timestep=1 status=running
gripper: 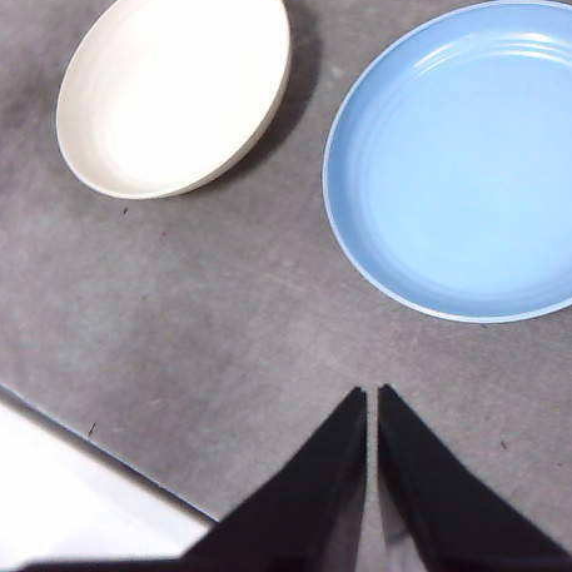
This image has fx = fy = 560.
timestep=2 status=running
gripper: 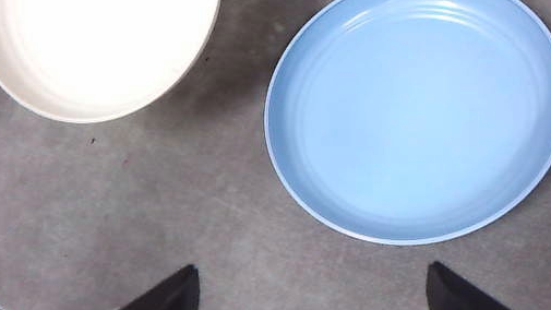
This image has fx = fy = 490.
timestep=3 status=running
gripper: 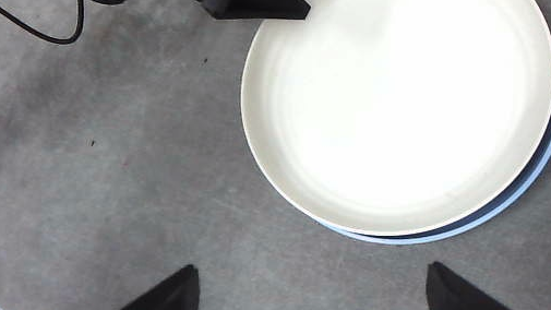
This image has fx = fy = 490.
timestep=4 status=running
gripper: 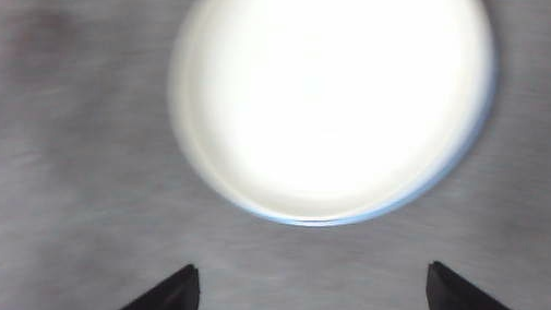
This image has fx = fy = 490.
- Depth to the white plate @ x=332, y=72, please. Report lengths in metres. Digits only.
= 0.347
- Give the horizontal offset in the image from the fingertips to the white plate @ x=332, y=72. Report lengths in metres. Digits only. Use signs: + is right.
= +0.014
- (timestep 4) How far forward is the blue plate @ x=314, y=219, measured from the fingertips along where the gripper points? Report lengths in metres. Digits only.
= 0.170
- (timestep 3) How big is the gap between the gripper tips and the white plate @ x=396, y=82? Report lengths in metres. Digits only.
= 0.250
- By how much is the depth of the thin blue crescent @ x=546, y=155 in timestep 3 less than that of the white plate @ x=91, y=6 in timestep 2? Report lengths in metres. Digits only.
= 0.068
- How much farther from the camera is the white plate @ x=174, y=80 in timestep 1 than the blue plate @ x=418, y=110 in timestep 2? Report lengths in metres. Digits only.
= 0.097
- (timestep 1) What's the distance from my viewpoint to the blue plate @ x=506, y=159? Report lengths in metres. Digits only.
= 0.338
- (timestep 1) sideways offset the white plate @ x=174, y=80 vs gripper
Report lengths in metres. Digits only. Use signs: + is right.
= -0.152
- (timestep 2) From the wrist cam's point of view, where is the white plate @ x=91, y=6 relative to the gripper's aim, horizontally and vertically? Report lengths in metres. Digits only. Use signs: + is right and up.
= -0.164, +0.047
